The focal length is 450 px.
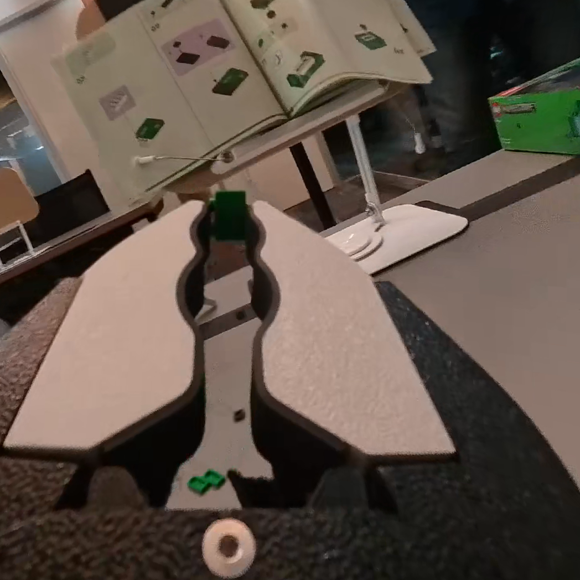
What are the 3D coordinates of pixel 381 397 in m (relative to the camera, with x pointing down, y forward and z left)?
(0.017, 0.077, -0.014)

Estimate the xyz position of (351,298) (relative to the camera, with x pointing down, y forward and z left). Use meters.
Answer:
(0.001, 0.095, -0.012)

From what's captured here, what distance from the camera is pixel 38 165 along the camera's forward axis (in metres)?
3.586

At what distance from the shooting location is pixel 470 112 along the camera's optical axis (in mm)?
1330

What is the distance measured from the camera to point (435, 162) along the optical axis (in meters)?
3.264

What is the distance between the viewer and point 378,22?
0.468 metres

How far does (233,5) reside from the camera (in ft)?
1.420

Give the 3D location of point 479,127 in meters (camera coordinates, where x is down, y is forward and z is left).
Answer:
(-0.483, 1.351, -0.541)

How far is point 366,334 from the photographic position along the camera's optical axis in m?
0.087

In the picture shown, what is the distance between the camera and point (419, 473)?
68 millimetres

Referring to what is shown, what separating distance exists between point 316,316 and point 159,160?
381 millimetres

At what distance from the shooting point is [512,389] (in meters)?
0.270

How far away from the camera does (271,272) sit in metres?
0.099
